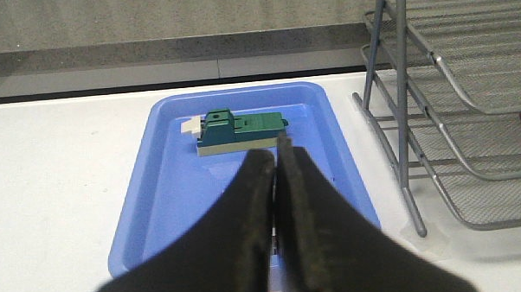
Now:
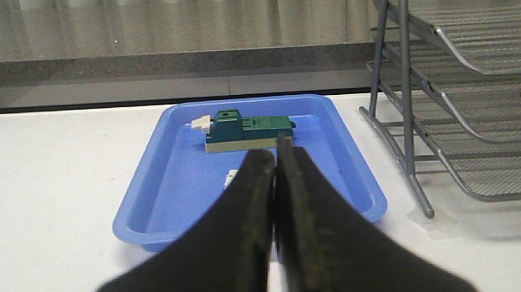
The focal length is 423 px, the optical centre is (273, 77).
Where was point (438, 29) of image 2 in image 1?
[438, 58]
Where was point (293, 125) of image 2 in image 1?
[286, 123]
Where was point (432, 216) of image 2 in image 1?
[424, 235]
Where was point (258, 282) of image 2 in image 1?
on the gripper
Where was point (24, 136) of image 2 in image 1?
[11, 136]
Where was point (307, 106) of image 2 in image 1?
[300, 96]
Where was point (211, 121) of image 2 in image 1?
[202, 122]
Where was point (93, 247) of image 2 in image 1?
[91, 277]
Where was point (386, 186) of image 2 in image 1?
[379, 194]
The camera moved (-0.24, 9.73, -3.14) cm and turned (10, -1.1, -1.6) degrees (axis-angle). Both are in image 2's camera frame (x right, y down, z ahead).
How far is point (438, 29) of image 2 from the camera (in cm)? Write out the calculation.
Match in image 1: (438, 58)
Lens distortion: small
Corrected for the turn = (438, 58) rotated by (-10, 1.1, 1.6) degrees = (448, 137)
Disparity in y = 137 - 29 = 108 px
Pixels from centre = 137 - 77 = 60 px
Depth = (focal length * move down - pixels from centre * move ahead) / disparity = (423 * 9.73 - 60 * (-3.14)) / 108 = (4115.79 - (-188.4)) / 108 = 4304.19 / 108 = 39.9 cm
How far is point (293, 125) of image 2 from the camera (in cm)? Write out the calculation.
Match in image 1: (286, 123)
Lens distortion: small
Corrected for the turn = (286, 123) rotated by (-10, 1.1, 1.6) degrees = (292, 200)
Disparity in y = 200 - 125 = 75 px
Pixels from centre = 200 - 77 = 123 px
Depth = (focal length * move down - pixels from centre * move ahead) / disparity = (423 * 9.73 - 123 * (-3.14)) / 75 = (4115.79 - (-386.22)) / 75 = 4502.01 / 75 = 60.0 cm
